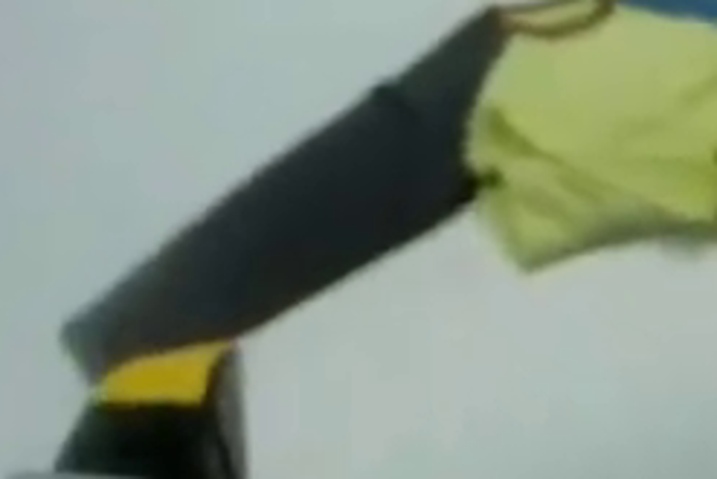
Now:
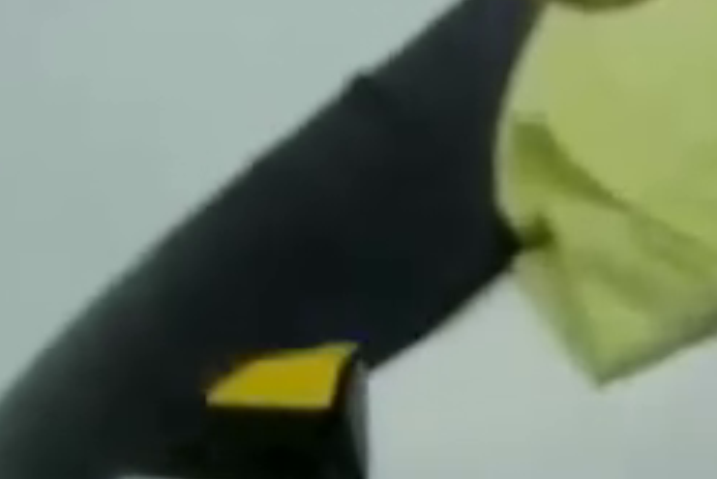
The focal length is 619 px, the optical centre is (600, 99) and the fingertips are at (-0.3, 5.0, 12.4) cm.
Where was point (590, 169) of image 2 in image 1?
[532, 140]
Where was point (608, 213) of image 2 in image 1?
[542, 167]
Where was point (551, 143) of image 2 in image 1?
[507, 123]
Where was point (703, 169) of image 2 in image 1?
[613, 139]
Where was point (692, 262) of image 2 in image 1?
[598, 197]
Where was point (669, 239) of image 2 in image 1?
[583, 183]
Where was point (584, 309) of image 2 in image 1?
[517, 225]
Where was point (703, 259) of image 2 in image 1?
[606, 196]
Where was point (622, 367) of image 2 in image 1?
[538, 262]
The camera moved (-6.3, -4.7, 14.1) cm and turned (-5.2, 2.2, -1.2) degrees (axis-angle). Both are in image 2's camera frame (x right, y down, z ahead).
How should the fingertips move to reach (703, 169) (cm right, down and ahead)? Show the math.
Match in image 1: (613, 139)
Lens distortion: small
With the camera's turn undone = (613, 139) rotated by (5.2, -2.2, 1.2) degrees = (589, 83)
Shift in x = 589 - 703 = -114 px
Pixels from centre = 589 - 600 = -11 px
Depth = (focal length * move right - pixels from centre * move ahead) / shift = (619 * (-6.3) - (-11) * 14.1) / (-114) = (-3899.7 - (-155.1)) / (-114) = -3744.6 / (-114) = 32.8 cm
Right of the camera ≈ 5.6 cm
Down from the camera ≈ 3.8 cm
Offset = (right, down, depth) - fingertips = (5.6, 3.8, 32.8) - (-0.3, 5.0, 12.4) = (5.9, -1.2, 20.4) cm
Would the fingertips close on that exact spot? no
